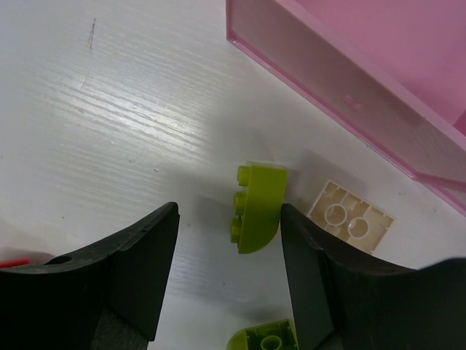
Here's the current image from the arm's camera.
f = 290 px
Question: For the large pink bin at pixel (415,62), the stationary target, which direction must the lime-green brick at pixel (258,204) be moved horizontally in the image?
Answer: right

Question: The lime-green brick at pixel (258,204) remains still. In the picture, must the large pink bin at pixel (415,62) travel down or up to get to it?
Answer: down

